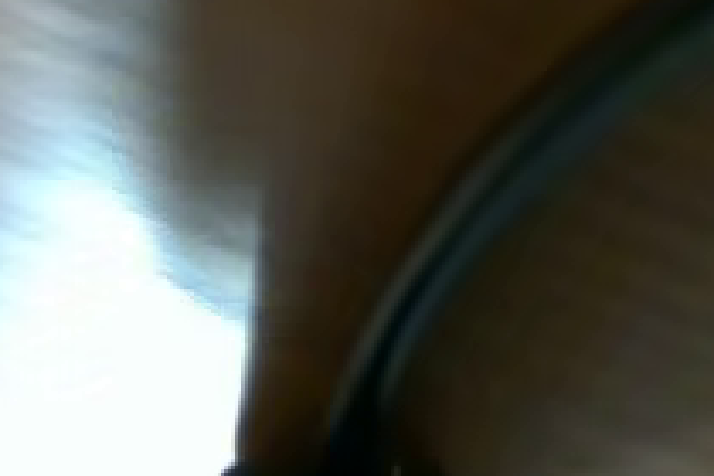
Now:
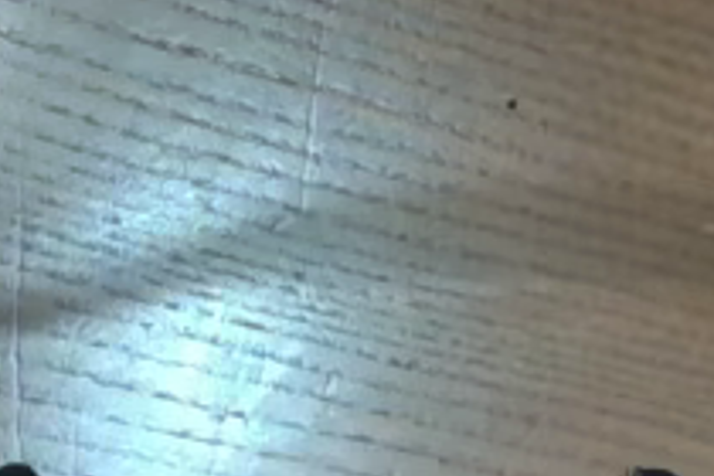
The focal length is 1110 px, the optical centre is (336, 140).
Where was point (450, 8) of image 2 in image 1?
out of view
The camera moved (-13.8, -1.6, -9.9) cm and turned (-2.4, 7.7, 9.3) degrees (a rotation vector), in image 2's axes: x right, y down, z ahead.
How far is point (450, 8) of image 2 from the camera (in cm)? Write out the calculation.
Match in image 1: out of view, so can't triangulate
Depth ≈ 14.9 cm
